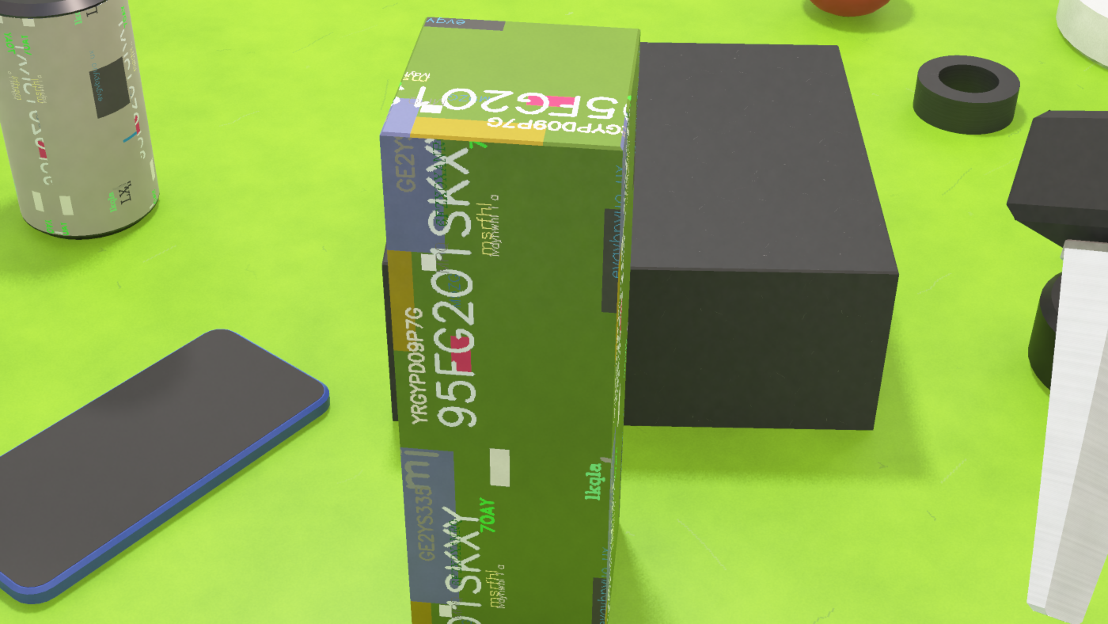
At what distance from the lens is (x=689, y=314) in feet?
2.020

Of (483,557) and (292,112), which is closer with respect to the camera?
(483,557)

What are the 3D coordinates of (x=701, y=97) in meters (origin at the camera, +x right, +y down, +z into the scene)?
(0.066, -0.096, 0.711)

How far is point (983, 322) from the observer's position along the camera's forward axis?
709 mm

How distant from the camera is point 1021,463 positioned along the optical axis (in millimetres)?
634

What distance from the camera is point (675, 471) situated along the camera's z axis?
62.9 centimetres

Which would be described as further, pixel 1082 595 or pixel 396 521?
pixel 396 521

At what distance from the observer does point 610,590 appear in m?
0.566

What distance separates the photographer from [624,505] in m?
0.613

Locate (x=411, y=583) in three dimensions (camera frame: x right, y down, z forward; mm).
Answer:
(-48, 91, 534)

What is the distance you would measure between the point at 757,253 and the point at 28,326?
324 millimetres

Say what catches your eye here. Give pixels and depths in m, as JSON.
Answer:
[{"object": "phone", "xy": [142, 457], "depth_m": 0.621}]

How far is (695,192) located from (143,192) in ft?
0.912

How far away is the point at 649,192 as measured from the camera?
646mm

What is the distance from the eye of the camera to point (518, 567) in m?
0.524

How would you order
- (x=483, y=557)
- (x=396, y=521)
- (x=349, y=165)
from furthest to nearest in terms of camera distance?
1. (x=349, y=165)
2. (x=396, y=521)
3. (x=483, y=557)

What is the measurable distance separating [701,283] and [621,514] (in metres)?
0.093

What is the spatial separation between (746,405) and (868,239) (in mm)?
83
